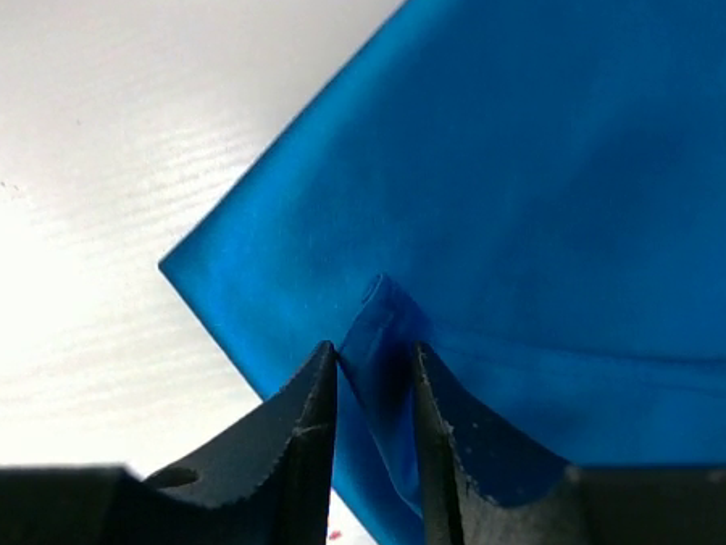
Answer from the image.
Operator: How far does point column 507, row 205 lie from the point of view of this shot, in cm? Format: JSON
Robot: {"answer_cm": 16.4}
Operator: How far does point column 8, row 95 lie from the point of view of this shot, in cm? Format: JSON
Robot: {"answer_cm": 19.5}
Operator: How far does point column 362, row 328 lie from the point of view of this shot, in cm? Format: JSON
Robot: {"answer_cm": 15.1}
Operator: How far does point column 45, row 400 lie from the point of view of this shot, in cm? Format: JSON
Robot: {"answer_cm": 19.1}
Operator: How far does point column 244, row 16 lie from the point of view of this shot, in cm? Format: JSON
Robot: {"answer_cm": 17.8}
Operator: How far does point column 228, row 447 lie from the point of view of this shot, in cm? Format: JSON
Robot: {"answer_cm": 9.0}
